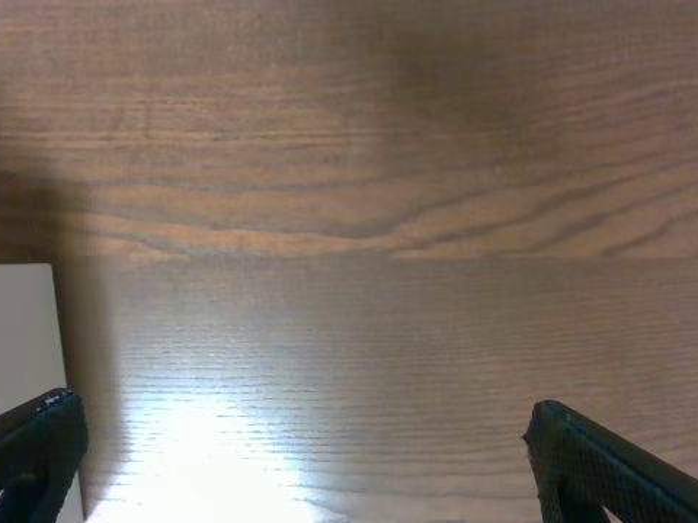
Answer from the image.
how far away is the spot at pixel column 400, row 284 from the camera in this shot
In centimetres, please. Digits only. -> 33.0
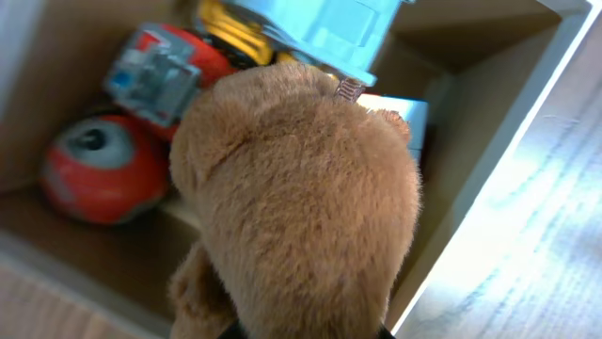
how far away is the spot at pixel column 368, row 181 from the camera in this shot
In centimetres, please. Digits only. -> 7.3
